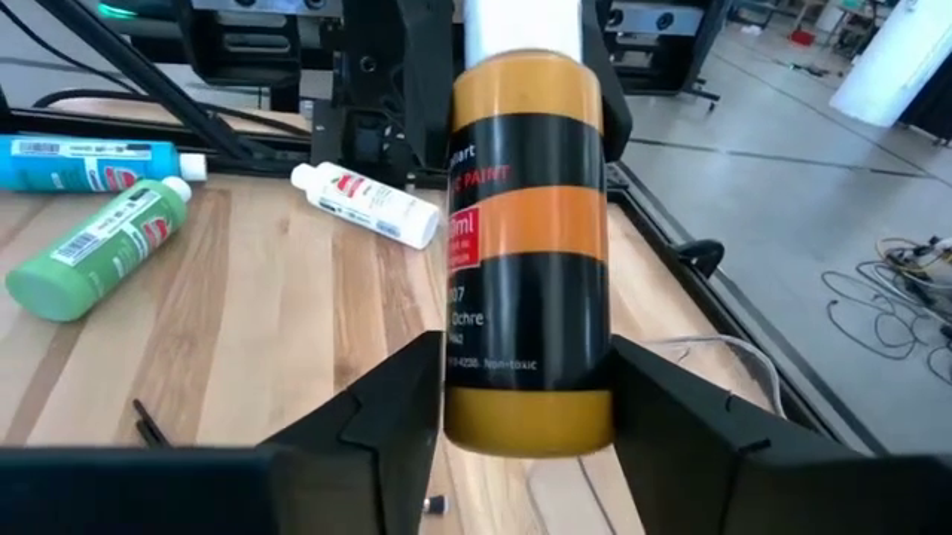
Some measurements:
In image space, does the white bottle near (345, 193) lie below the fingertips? No
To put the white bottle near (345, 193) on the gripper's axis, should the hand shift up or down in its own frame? down
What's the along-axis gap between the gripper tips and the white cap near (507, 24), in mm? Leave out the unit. 22
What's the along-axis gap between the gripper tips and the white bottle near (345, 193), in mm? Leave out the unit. 398
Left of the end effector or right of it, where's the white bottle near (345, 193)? left
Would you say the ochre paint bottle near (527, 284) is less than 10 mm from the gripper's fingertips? No
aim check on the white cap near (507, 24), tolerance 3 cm No
